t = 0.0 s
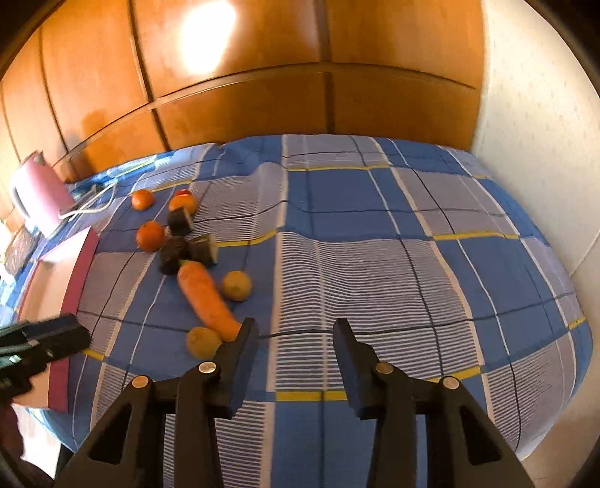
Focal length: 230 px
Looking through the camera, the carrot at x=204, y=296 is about 17.9cm away.
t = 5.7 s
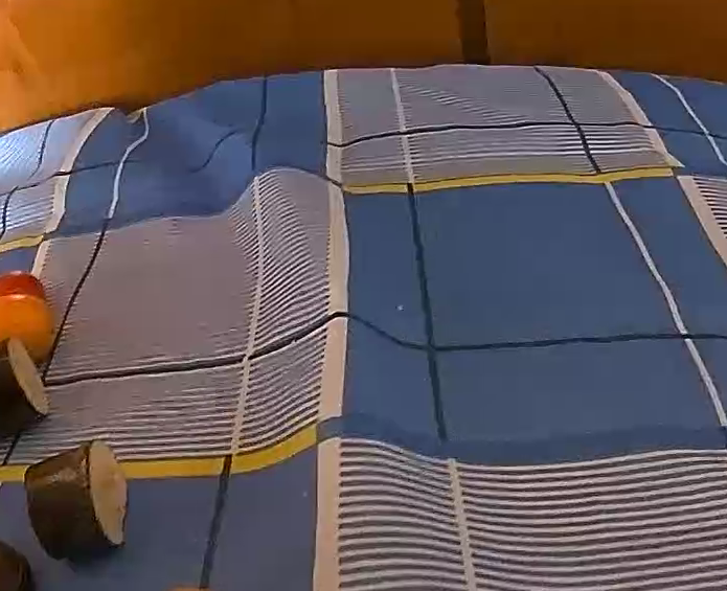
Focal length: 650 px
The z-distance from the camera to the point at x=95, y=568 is 17.2cm.
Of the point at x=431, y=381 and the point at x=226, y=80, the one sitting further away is the point at x=226, y=80.
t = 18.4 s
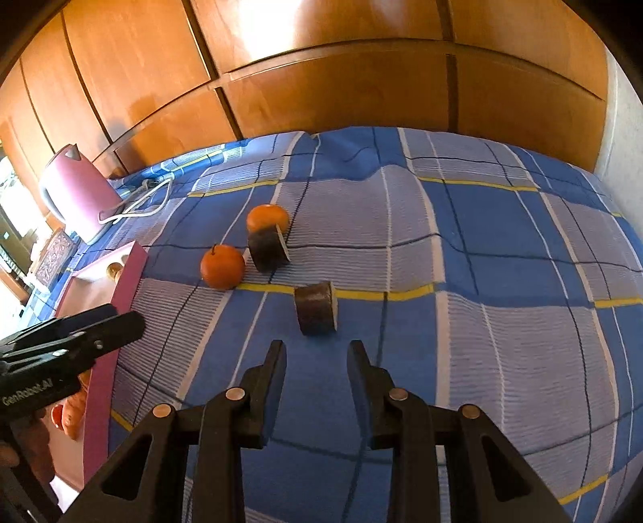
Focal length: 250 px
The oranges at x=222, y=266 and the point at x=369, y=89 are 34.5cm apart.
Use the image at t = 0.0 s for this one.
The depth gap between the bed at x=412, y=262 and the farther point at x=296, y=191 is 8.9cm.
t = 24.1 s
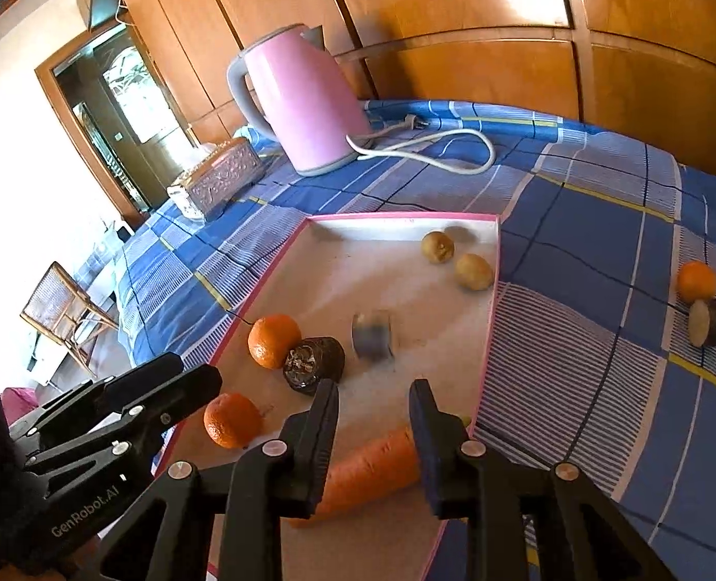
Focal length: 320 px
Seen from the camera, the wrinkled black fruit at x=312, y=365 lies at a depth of 19.5cm.
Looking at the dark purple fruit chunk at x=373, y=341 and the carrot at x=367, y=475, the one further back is the dark purple fruit chunk.
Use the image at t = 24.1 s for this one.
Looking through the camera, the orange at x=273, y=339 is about 20.9cm away.
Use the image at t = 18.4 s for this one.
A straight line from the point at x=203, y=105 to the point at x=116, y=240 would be 30.1cm long.
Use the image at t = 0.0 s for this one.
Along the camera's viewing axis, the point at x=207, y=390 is 6.5cm out.
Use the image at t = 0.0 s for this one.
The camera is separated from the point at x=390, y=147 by 36.4cm.
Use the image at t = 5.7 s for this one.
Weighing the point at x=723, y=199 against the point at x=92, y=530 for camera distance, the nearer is the point at x=92, y=530.
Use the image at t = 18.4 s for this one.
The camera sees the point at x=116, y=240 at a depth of 34.4cm.
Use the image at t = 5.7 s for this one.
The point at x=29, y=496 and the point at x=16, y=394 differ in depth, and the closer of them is the point at x=29, y=496.
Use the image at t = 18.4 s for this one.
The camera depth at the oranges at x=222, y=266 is 18.9cm.
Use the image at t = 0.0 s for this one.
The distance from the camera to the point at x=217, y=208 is 29.8cm.
